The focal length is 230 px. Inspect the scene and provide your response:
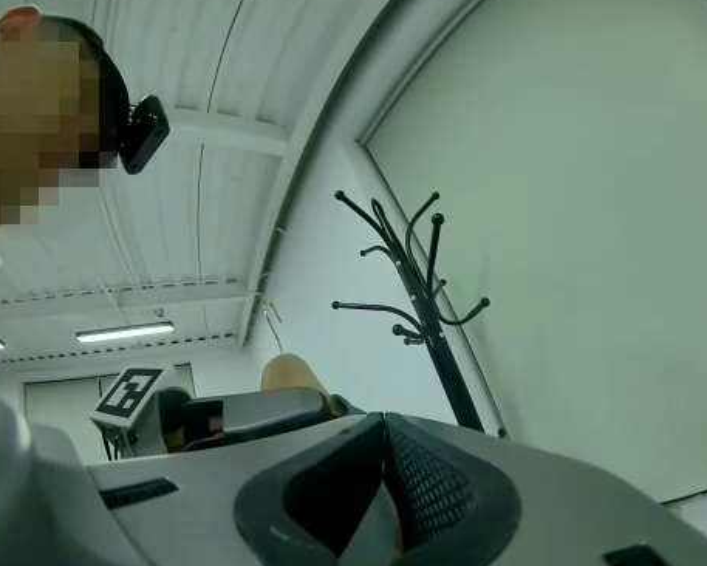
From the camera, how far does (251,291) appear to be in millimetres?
2592

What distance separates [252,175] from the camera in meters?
1.604

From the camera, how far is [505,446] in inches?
2.36

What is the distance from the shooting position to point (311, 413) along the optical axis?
0.132 meters

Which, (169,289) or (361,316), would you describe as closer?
(361,316)

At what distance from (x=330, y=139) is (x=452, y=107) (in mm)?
721

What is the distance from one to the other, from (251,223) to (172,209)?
0.660 m

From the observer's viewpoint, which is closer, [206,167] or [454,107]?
[454,107]

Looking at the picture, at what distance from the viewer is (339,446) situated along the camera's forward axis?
0.071m

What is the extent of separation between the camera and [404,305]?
32.41 inches

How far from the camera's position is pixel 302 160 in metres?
1.542

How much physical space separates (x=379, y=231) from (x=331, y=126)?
108.6 centimetres

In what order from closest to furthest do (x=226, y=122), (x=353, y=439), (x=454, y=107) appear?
(x=353, y=439)
(x=454, y=107)
(x=226, y=122)

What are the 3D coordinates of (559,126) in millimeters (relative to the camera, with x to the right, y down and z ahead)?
(603, -496, 479)

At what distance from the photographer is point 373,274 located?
968mm

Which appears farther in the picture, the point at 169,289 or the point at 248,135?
the point at 169,289

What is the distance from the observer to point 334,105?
1229 millimetres

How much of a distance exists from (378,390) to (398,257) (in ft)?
2.303

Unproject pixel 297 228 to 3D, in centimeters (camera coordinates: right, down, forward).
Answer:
(-40.4, -39.7, 167.4)

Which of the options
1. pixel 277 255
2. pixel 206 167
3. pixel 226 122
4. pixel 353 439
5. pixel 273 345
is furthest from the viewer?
pixel 273 345

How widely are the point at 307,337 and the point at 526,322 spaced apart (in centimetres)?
136.6

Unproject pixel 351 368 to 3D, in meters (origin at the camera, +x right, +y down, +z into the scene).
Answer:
(-0.013, 0.438, 1.149)

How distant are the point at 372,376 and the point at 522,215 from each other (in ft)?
2.881
